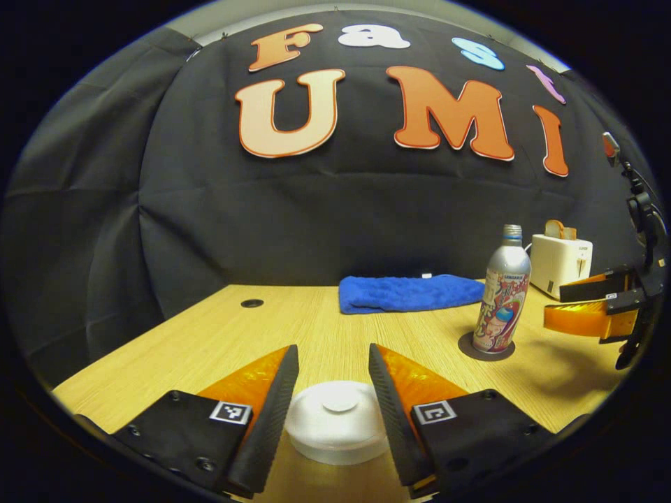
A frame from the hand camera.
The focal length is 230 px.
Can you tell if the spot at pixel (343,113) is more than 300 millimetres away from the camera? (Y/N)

Y

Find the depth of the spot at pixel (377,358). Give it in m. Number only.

0.121

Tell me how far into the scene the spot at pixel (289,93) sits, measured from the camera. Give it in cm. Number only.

48.9

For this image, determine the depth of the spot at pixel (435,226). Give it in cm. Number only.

56.0

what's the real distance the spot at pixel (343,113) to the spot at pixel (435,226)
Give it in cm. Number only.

42.5

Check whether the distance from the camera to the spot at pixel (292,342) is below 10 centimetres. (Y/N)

N

